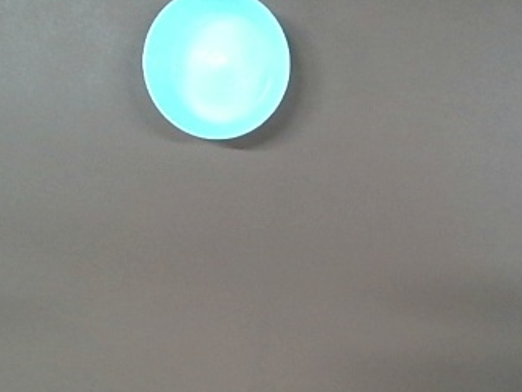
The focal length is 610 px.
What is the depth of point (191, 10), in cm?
49.9
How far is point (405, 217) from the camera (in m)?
0.555
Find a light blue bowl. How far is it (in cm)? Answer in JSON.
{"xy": [214, 44], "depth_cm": 52.2}
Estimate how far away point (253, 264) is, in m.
0.566
